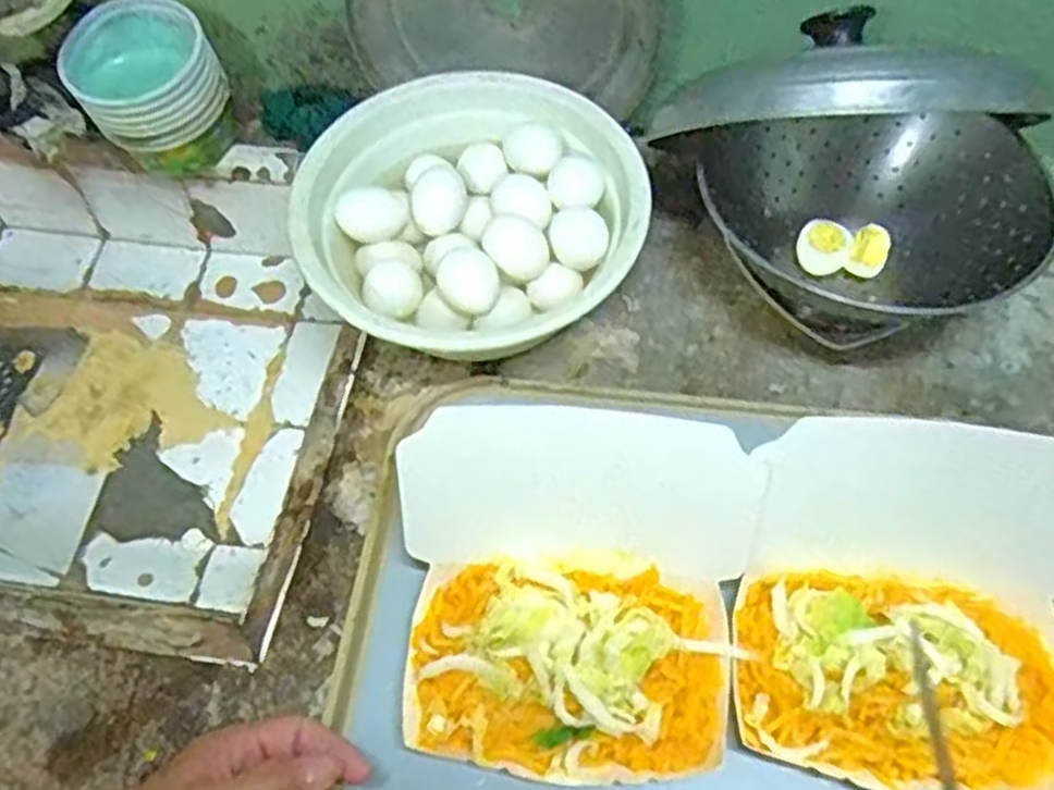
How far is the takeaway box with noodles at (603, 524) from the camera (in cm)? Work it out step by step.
Edges: (399, 505), (757, 515)
Actual size ≈ 19.9 cm
Size in pixels = √((757 - 399)² + (515 - 505)²) = 358 px
Focal length ≈ 840 px
Depth = focal length · actual size / size in pixels = 840 · 19.9 / 358 = 46.7 cm
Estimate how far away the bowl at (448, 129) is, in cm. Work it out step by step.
Edges: (287, 210), (652, 210)
Actual size ≈ 28.5 cm
Size in pixels = 652 - 287 = 365 px
Depth = focal length · actual size / size in pixels = 840 · 28.5 / 365 = 65.6 cm
